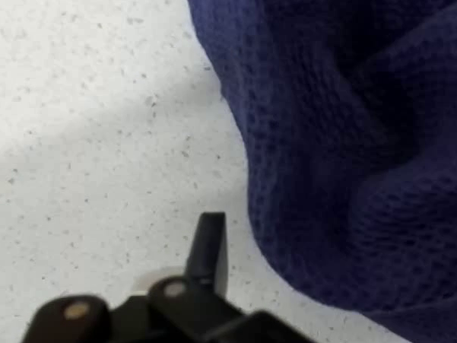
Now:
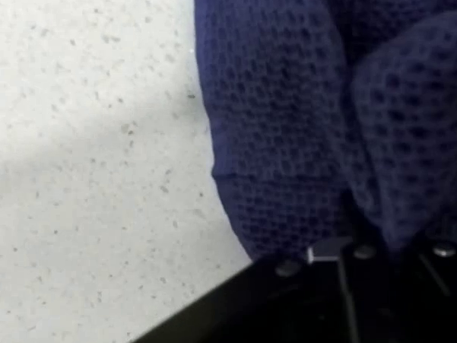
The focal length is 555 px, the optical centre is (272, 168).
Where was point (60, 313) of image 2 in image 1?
[91, 275]
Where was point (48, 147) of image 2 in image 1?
[78, 122]
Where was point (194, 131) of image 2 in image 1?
[210, 100]
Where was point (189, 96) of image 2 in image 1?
[205, 68]
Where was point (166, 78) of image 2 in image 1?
[184, 53]
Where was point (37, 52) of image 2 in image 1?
[67, 36]
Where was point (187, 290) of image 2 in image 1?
hidden
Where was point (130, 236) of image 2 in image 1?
[155, 199]
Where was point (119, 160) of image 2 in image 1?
[143, 130]
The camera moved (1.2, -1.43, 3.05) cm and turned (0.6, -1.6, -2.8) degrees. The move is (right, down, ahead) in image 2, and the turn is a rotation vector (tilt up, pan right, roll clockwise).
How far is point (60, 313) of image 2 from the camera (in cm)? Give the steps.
Match in image 1: (91, 275)
Lens distortion: small
With the camera's turn undone = (91, 275) rotated by (-0.6, 1.6, 2.8) degrees = (103, 272)
Parallax in x = 103 - 60 = 43 px
Pixels from centre = 103 - 272 = -169 px
Depth = (focal length * move right - pixels from centre * move ahead) / parallax = (555 * 1.2 - (-169) * 3.05) / 43 = (666 - (-515.45)) / 43 = 1181.45 / 43 = 27.5 cm
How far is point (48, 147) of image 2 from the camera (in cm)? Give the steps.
Match in image 1: (78, 122)
Lens distortion: small
With the camera's turn undone = (78, 122) rotated by (-0.6, 1.6, 2.8) degrees = (98, 119)
Parallax in x = 98 - 48 = 50 px
Pixels from centre = 98 - 272 = -174 px
Depth = (focal length * move right - pixels from centre * move ahead) / parallax = (555 * 1.2 - (-174) * 3.05) / 50 = (666 - (-530.7)) / 50 = 1196.7 / 50 = 23.9 cm
